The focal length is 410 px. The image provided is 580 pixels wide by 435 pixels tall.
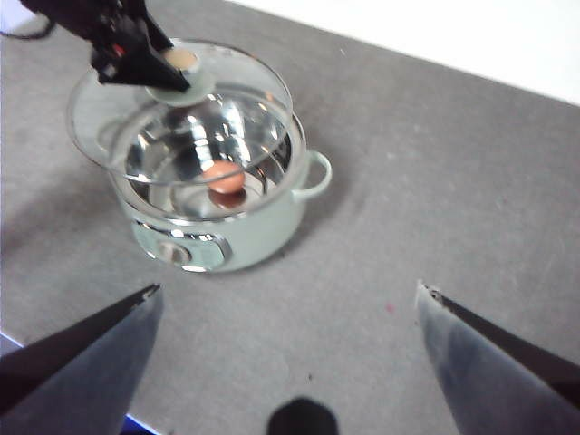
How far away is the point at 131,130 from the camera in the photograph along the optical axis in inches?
20.37

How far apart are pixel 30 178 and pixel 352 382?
0.56 metres

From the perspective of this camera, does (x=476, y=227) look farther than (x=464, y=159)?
No

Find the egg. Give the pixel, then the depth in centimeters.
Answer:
(223, 178), 49.3 centimeters

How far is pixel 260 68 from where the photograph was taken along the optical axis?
0.54 m

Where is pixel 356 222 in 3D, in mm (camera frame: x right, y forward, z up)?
(87, 596, -9)

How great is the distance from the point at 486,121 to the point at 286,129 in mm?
390

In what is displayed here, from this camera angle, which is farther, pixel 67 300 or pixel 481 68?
pixel 481 68

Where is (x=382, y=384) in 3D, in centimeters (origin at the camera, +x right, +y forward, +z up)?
(9.9, 47.3, -19.4)

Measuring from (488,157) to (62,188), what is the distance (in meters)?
0.67

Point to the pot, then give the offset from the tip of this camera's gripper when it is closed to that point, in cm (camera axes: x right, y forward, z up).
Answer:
(227, 227), offset (-7.6, 30.9, 1.3)

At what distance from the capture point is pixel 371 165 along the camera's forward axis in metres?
0.66

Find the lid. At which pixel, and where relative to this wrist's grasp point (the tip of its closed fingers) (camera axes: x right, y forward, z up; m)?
(181, 100), offset (-0.143, 0.375, 0.170)

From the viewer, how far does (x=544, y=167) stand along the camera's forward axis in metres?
0.65

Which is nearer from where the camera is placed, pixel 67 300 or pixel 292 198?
pixel 292 198

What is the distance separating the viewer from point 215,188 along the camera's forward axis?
555 mm

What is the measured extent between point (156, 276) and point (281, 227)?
0.611 ft

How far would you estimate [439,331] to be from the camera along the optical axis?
117 mm

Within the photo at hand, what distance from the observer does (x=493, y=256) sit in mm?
565

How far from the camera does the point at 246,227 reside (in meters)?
0.46
